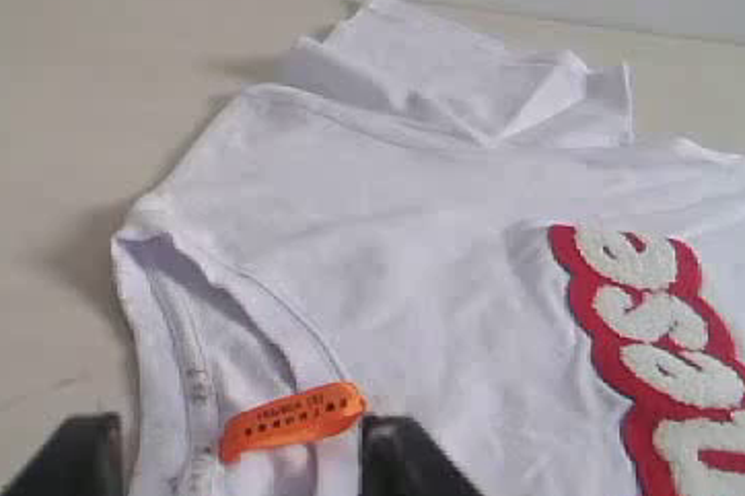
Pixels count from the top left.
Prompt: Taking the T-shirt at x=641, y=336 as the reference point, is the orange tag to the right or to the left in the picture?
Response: left

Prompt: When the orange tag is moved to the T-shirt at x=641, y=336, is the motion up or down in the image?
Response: up

